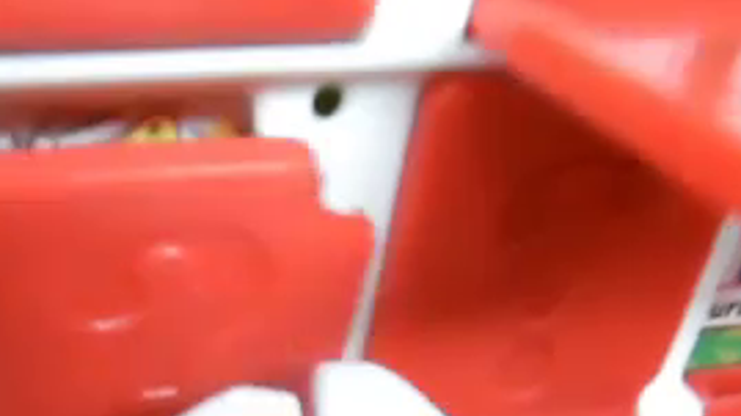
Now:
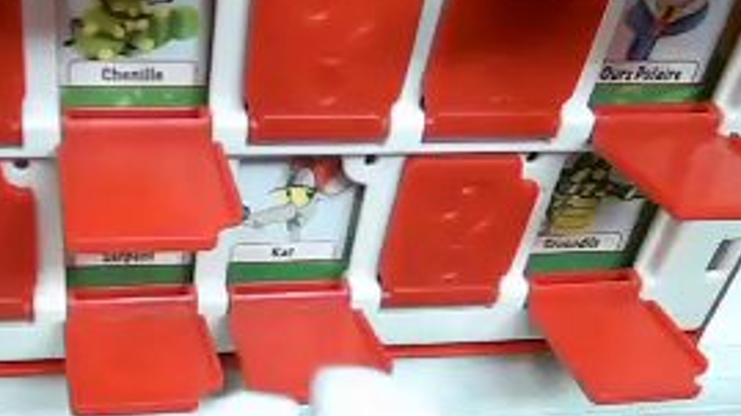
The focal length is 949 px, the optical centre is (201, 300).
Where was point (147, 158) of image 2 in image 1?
out of view
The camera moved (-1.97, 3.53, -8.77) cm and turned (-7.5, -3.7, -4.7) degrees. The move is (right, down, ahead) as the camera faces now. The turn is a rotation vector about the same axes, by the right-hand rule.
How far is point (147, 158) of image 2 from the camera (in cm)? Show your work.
In image 1: out of view, so can't triangulate
Estimated depth ≈ 15.6 cm
